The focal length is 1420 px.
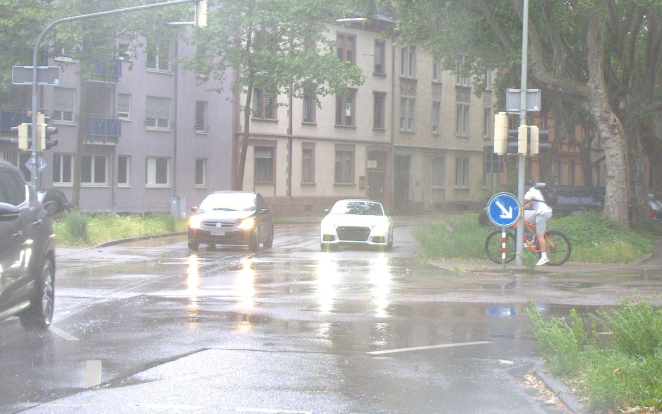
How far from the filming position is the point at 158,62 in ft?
220

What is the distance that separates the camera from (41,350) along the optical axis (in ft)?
39.4

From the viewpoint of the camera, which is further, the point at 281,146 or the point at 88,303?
the point at 281,146

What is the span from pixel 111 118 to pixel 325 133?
1841cm

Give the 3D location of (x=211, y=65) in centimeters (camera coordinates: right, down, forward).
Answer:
(-545, -637, 6464)

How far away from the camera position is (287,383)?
10.6 metres

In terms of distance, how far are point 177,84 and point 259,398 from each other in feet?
195

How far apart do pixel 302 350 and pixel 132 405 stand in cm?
325

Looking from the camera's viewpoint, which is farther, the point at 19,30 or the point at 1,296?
the point at 19,30

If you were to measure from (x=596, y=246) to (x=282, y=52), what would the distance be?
3172 cm

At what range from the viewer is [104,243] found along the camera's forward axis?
1379 inches

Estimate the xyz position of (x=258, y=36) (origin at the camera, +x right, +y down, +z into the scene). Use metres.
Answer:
(-3.33, -7.72, 65.05)

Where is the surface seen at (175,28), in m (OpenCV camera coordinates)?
(-6.07, -6.92, 55.49)

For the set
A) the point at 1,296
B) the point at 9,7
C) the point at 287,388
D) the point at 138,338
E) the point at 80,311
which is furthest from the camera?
the point at 9,7

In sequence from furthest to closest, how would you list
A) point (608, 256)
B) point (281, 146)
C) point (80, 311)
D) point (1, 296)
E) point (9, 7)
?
point (281, 146) → point (9, 7) → point (608, 256) → point (80, 311) → point (1, 296)

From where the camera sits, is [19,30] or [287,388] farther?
[19,30]

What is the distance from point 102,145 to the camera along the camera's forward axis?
63.8m

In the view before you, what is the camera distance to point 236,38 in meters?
63.5

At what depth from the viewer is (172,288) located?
1957 centimetres

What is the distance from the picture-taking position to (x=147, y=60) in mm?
66224

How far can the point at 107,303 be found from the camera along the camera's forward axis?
16524 mm

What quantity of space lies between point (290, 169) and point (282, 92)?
13472mm

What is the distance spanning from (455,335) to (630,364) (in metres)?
16.7
